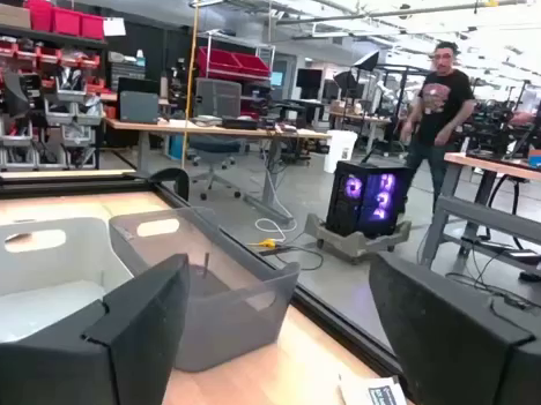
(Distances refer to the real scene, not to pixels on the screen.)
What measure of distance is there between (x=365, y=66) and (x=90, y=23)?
11.681 ft

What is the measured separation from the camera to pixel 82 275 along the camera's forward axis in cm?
42.3

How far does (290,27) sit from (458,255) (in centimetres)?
359.4

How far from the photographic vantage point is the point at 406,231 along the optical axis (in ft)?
8.52

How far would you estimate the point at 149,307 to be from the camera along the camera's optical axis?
71 millimetres

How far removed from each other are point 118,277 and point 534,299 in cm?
249.3

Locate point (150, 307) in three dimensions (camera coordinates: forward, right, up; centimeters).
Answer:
(7.2, -2.4, -2.1)

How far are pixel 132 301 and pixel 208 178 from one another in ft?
11.36

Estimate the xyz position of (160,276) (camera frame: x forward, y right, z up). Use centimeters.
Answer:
(8.5, -2.6, -1.7)

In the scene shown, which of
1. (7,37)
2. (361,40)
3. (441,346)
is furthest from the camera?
(361,40)

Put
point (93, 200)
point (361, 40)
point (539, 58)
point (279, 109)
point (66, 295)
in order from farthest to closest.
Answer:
point (361, 40) > point (539, 58) > point (279, 109) > point (93, 200) > point (66, 295)

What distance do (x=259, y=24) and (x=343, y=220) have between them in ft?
11.24

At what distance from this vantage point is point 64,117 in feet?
5.90

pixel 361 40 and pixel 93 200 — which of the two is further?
pixel 361 40

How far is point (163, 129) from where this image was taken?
2123 millimetres

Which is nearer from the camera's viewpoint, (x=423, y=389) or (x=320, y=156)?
(x=423, y=389)

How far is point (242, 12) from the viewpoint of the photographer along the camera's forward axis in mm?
4624

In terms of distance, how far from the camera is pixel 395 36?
4.88m

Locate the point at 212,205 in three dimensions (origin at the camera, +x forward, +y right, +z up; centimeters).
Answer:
(298.5, -47.4, -2.7)

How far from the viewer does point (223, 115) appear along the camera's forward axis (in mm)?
2900

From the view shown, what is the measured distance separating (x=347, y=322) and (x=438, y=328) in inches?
14.60

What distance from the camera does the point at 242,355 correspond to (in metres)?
0.36

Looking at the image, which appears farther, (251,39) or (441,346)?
(251,39)
